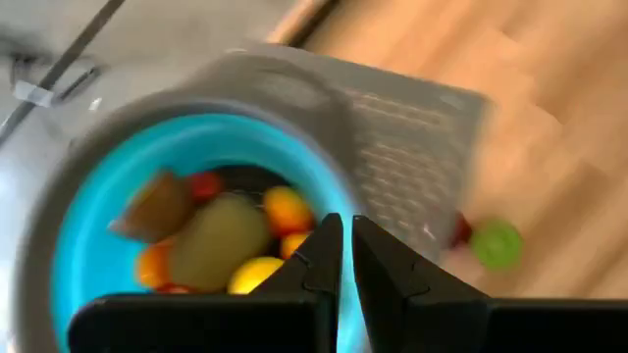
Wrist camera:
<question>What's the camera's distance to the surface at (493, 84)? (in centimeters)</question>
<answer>35.0 centimeters</answer>
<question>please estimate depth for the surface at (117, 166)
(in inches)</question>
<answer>7.5 inches</answer>
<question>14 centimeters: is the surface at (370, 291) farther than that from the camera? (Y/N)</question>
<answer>N</answer>
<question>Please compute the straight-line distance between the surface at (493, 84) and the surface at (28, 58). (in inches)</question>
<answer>71.9 inches</answer>
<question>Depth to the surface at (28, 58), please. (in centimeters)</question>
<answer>137.5 centimeters</answer>
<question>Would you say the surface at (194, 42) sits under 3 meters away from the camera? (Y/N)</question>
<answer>Y</answer>
